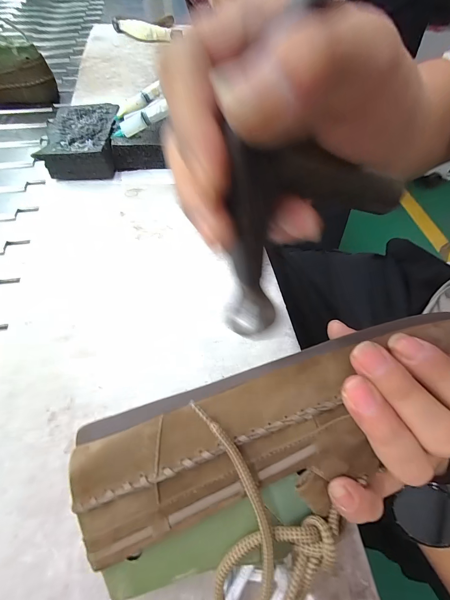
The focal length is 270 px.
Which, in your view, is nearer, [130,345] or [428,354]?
[428,354]

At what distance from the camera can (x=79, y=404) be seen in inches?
8.07

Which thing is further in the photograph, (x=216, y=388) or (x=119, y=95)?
(x=119, y=95)

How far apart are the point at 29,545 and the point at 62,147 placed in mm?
379

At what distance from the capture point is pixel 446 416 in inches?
4.83

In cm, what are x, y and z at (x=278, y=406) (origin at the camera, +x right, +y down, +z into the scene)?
(2.8, 5.6, 14.1)

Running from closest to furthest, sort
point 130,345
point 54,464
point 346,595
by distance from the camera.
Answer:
point 346,595, point 54,464, point 130,345

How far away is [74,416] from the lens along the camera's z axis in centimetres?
20.1

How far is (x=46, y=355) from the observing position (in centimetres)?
22.1

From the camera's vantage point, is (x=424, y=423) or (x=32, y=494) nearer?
(x=424, y=423)

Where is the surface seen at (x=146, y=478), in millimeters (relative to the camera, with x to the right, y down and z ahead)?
(-38, 86, 130)

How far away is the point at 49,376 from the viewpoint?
214mm

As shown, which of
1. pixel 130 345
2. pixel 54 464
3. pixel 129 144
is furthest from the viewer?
pixel 129 144

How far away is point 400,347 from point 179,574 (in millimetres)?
159

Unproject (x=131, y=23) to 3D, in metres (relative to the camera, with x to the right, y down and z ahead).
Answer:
(-0.214, -0.636, 0.619)

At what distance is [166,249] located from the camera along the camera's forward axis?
11.32 inches

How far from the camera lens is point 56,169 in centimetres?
32.8

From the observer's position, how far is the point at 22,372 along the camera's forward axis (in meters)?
0.215

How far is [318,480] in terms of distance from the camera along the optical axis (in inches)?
5.28

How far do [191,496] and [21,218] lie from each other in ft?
1.393

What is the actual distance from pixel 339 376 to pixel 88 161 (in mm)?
355

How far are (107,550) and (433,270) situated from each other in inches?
18.90

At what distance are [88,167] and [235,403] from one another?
13.13 inches
